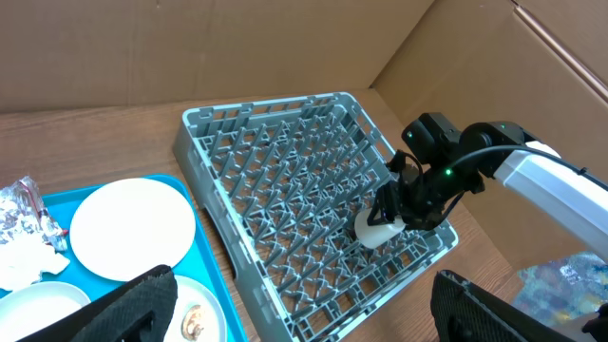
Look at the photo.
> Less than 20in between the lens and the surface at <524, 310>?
no
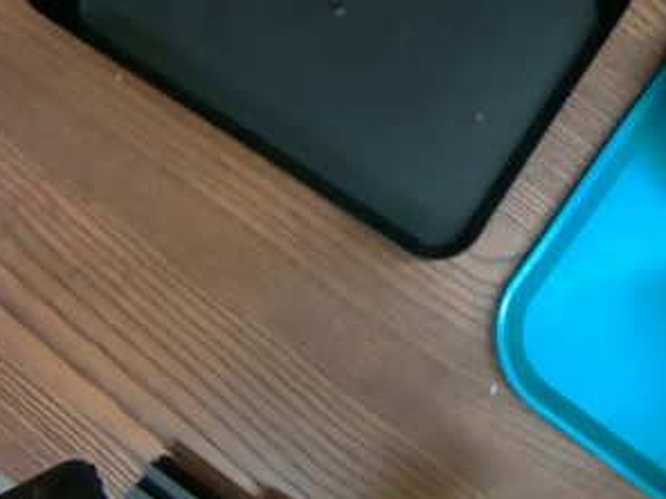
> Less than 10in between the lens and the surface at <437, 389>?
no
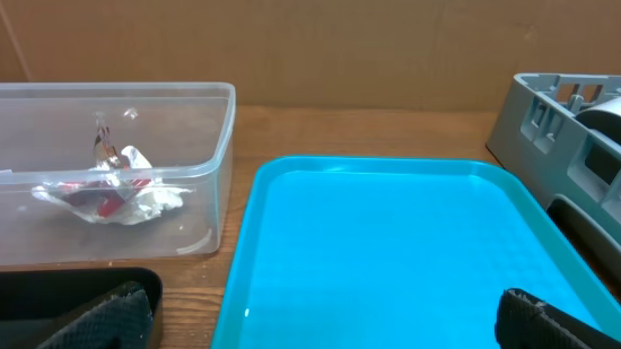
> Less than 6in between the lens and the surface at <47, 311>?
no
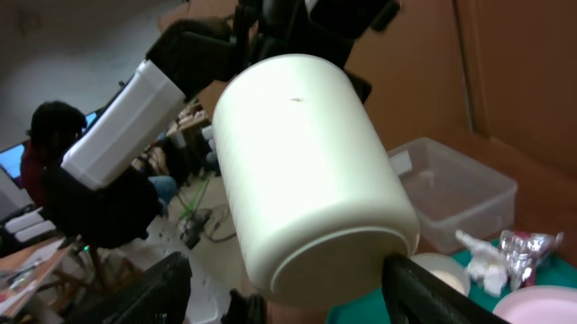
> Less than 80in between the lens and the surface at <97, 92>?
no
